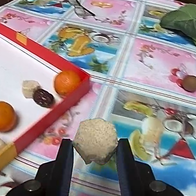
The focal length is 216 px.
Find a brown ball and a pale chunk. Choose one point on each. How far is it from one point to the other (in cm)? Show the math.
Brown ball: at (190, 82), depth ≈ 26.8 cm
Pale chunk: at (96, 141), depth ≈ 12.3 cm
Difference across the image ≈ 13.6 cm
Depth difference = 26.8 - 12.3 = 14.5 cm
Total distance = sqrt(difference across the image^2 + depth difference^2) = sqrt(13.6^2 + 14.5^2) = 19.9 cm
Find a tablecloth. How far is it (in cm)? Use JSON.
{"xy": [165, 71], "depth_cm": 30.8}
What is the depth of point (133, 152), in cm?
20.8
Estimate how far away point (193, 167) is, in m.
0.20
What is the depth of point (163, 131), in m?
0.23
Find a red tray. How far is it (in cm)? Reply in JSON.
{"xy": [57, 111], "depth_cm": 22.0}
